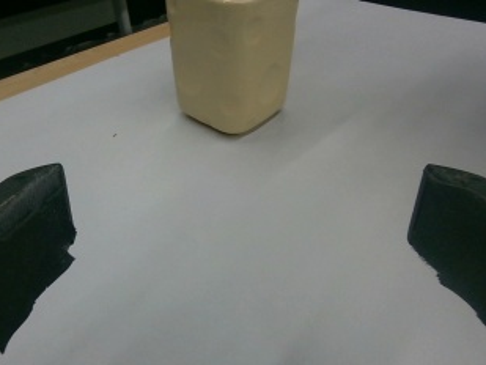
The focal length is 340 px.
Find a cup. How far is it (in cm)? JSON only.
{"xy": [233, 58], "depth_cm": 24.5}
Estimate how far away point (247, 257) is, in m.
0.211
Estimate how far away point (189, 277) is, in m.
0.201
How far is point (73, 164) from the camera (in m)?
0.278
